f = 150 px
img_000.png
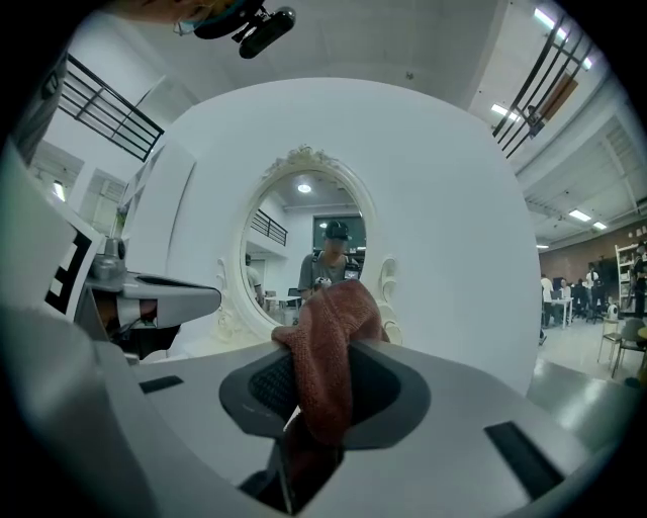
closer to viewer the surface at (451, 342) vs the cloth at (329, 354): the cloth at (329, 354)
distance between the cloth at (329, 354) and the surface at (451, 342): 50.2cm
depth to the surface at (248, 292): 49.9cm
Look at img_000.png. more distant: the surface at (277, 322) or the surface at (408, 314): the surface at (277, 322)
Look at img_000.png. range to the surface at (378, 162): 48.7cm
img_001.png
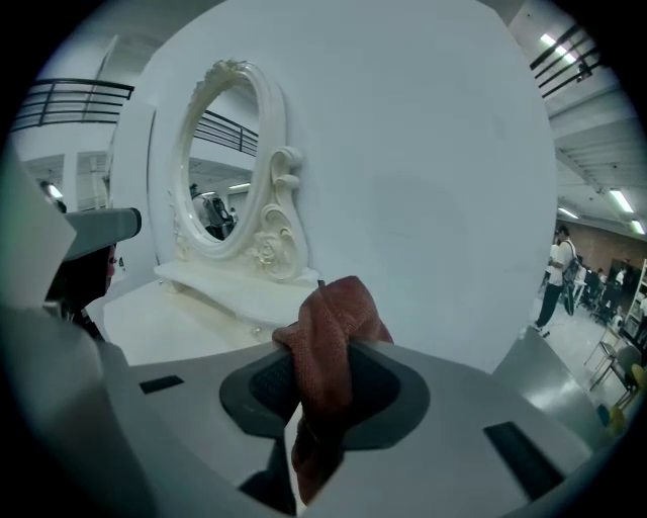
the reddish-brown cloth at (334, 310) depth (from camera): 10.1cm
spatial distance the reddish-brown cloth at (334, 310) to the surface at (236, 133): 503.8cm
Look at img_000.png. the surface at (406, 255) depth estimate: 42.5cm
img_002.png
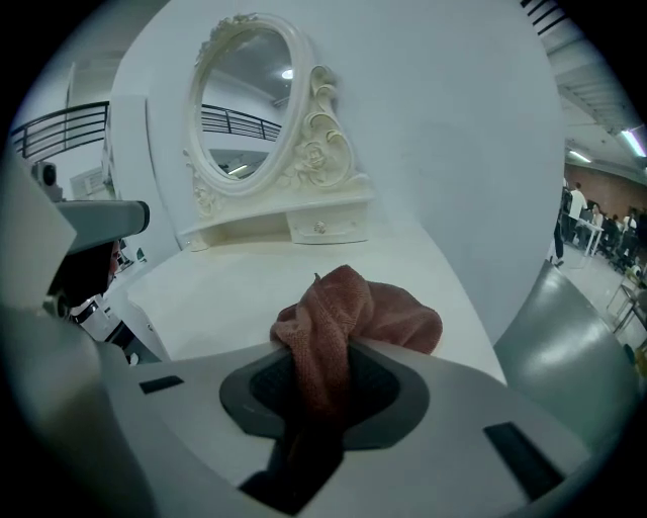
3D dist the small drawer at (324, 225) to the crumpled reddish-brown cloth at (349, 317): 21.1cm
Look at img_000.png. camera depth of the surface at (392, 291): 40.0cm
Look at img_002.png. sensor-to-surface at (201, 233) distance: 45.3cm
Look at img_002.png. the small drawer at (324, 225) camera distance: 28.1cm
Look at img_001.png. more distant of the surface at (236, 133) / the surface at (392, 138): the surface at (236, 133)
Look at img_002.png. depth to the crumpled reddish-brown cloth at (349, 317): 9.9cm
